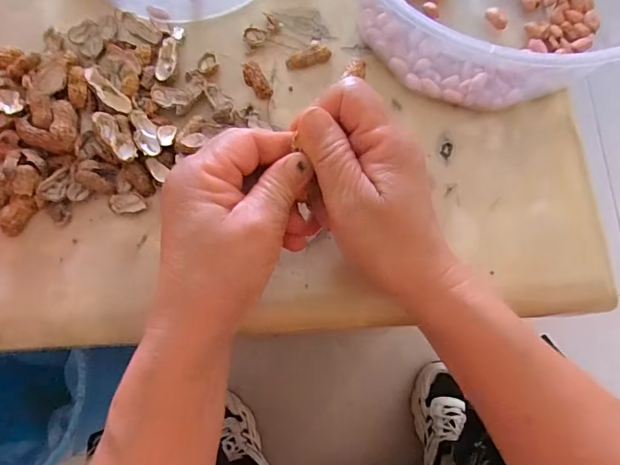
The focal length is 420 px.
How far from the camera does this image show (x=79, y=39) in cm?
30.6

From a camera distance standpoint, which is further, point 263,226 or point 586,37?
point 586,37

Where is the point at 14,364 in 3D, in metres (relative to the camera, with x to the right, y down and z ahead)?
(-0.429, 0.192, 0.616)

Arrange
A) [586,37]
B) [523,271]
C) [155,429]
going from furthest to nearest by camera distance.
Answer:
1. [586,37]
2. [523,271]
3. [155,429]

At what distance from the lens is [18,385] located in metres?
0.619

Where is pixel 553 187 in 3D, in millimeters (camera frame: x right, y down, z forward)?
(165, -31, 286)

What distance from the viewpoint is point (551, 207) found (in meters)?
0.281

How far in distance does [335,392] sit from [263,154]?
62.3 cm

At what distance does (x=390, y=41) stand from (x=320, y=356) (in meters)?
0.586

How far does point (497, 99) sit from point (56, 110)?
29.8 cm

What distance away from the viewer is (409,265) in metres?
0.201

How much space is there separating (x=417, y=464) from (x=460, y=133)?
23.10 inches

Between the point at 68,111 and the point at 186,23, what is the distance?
107 mm

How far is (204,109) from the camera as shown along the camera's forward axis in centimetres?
30.0

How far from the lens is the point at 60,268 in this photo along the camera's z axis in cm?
27.5

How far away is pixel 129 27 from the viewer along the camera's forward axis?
0.312m

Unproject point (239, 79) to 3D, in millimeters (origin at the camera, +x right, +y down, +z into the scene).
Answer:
(-51, -110, 304)

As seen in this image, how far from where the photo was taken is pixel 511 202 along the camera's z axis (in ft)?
0.930

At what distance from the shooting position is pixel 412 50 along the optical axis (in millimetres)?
304

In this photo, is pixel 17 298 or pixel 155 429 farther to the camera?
pixel 17 298

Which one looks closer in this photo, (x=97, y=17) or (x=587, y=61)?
(x=587, y=61)

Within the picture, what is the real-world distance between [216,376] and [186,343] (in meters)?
0.032

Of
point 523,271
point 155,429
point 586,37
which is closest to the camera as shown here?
point 155,429
